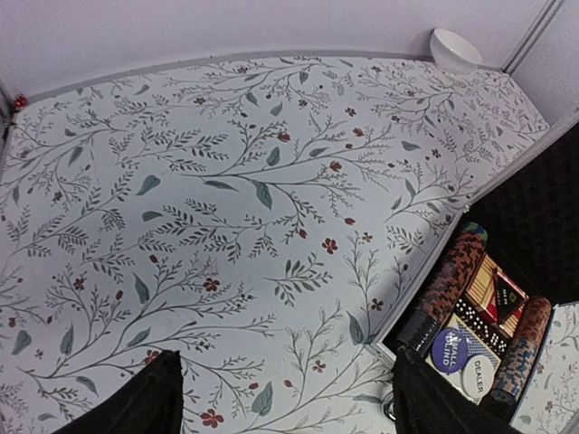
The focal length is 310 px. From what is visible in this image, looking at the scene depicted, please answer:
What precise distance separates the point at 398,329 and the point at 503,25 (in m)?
0.762

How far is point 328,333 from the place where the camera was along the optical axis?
0.911 feet

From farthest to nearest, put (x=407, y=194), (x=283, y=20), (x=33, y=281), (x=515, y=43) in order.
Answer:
(x=515, y=43), (x=283, y=20), (x=407, y=194), (x=33, y=281)

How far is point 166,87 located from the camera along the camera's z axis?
1.286 ft

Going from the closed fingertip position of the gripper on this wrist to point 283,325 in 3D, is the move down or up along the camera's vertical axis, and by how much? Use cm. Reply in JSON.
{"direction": "down", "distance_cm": 5.4}

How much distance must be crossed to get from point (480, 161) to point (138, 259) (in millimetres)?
505

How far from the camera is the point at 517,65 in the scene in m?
0.644

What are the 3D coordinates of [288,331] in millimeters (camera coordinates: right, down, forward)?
(1, 110, 273)

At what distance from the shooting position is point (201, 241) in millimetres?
300

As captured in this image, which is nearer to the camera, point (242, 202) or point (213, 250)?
point (213, 250)

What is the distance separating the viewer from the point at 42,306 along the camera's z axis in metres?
0.235

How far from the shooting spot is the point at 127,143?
13.36 inches

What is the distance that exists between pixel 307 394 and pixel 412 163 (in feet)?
1.046

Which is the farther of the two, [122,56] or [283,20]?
[283,20]

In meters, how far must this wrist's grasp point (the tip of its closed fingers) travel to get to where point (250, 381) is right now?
0.184

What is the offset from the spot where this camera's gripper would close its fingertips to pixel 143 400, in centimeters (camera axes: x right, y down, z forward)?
(-3.8, -0.3, -2.9)

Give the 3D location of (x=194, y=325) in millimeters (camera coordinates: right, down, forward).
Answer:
(-84, 103, 261)

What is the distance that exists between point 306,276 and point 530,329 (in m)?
0.279

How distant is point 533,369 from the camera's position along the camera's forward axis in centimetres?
25.1

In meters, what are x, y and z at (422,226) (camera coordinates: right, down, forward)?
(0.165, 0.017, 0.352)

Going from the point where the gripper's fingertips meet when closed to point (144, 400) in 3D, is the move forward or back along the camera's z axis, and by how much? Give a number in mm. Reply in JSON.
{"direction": "back", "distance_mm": 29}

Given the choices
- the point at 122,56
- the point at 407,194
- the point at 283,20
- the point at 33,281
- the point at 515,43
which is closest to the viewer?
the point at 33,281

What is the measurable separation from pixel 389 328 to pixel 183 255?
0.681 feet

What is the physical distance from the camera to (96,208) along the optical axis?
0.295 meters

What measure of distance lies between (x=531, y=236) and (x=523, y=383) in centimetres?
17.0

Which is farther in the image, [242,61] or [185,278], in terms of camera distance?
[242,61]

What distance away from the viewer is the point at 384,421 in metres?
0.242
